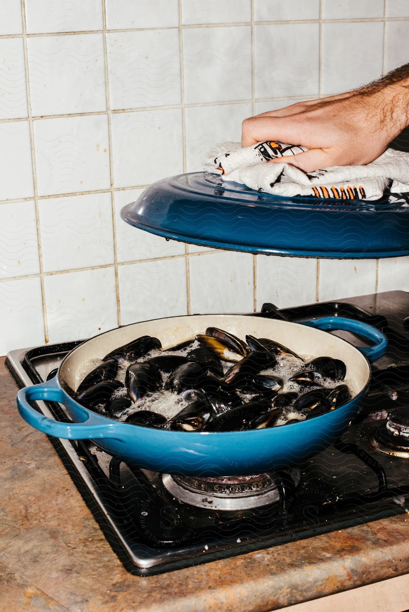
What is the length of the mussel at pixel x=239, y=418 at its widest or tallest, whichever is longer (centimetres)? Round it. Tell me briefly.
around 6 cm
What is the length of the gas burner at pixel x=230, y=489 at its widest or tallest, whichever is longer (centimetres)? Round it. Tell me briefly.
around 12 cm
In this picture, how far from the camera is the gas burner at pixel x=230, y=489 (centimetres)? Round it. Tell me briefly.
90 cm.
